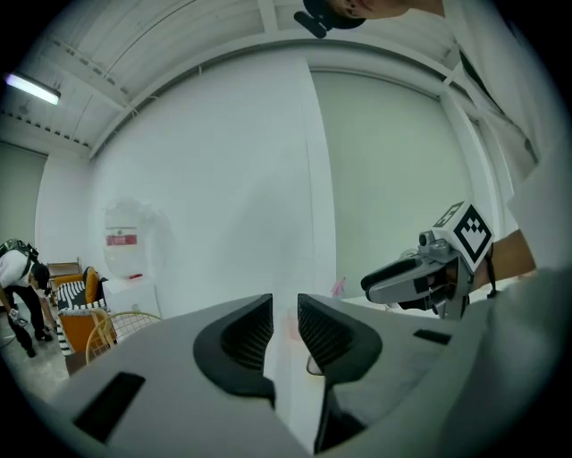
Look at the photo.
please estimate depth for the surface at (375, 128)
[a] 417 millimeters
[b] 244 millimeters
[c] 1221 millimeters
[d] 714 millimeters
d
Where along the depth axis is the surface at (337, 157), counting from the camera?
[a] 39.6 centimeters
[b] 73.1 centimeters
b
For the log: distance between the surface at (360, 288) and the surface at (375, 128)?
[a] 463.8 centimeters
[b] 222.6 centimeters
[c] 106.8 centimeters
c
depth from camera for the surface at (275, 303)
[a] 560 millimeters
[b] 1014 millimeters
a
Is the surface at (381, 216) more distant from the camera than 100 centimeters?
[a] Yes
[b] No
b
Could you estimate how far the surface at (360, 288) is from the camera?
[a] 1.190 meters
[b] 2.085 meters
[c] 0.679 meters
c
